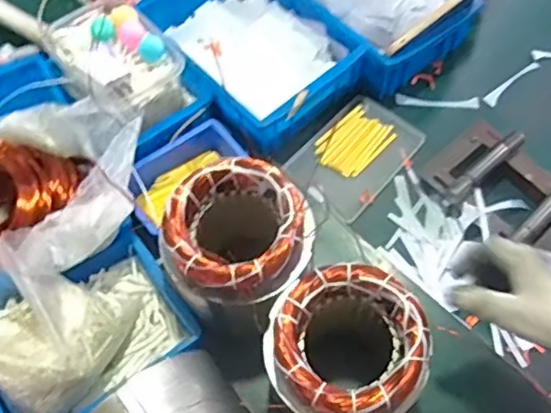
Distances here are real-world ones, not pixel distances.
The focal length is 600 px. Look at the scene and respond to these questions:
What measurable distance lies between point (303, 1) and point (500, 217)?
16.03 inches

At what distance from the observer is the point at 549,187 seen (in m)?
0.750

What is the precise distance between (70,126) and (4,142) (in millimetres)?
82

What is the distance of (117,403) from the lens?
19.86 inches

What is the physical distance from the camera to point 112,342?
0.612m

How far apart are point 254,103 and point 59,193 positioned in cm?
28.5

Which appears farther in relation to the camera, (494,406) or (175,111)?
(175,111)

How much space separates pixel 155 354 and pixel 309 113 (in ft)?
1.246

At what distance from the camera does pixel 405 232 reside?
2.444 ft

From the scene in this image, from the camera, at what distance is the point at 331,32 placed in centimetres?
81.3

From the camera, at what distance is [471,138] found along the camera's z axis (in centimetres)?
79.5

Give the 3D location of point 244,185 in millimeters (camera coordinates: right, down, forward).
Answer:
(-31, -21, 620)

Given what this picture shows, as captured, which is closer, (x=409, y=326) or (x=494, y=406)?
(x=409, y=326)

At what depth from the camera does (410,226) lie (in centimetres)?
75.1

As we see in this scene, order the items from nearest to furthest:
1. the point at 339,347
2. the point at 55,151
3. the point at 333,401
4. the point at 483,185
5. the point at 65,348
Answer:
the point at 333,401 → the point at 65,348 → the point at 339,347 → the point at 55,151 → the point at 483,185

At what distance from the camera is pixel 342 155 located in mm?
793

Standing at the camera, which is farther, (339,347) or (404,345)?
(339,347)

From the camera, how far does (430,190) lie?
774 mm

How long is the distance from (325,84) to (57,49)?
13.44 inches

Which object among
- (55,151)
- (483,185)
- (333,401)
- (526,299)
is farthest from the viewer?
(483,185)

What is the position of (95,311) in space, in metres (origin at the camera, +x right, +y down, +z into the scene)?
(-0.176, 0.104, 0.608)

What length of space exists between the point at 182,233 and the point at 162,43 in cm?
29.2

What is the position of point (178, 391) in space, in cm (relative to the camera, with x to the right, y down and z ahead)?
(-8.4, 16.3, 53.4)
